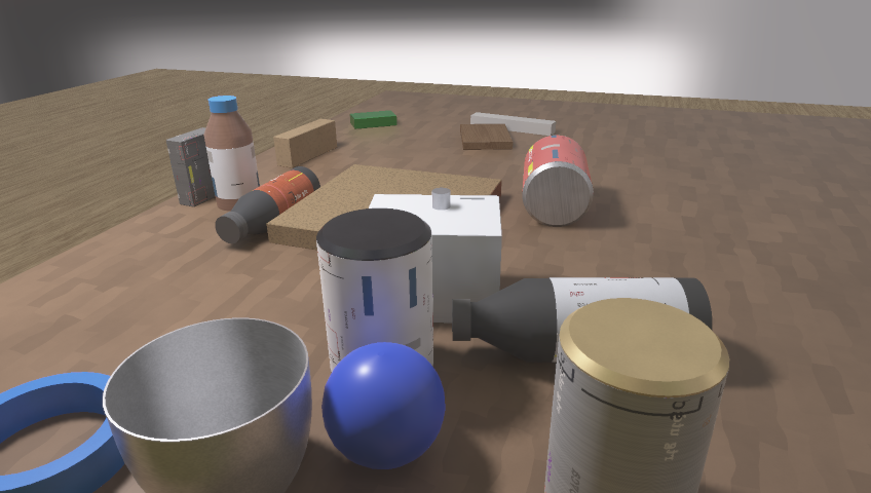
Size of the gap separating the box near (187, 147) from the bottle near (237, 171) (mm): 15 millimeters
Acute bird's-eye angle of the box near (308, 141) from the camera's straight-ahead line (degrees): 26°
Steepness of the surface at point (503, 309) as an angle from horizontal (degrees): 45°
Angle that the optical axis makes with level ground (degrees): 26°
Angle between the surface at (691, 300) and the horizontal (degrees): 31°
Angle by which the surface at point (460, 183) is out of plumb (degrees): 90°
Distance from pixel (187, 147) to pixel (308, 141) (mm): 206 millimeters
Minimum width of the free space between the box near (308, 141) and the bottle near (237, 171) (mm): 108 millimeters
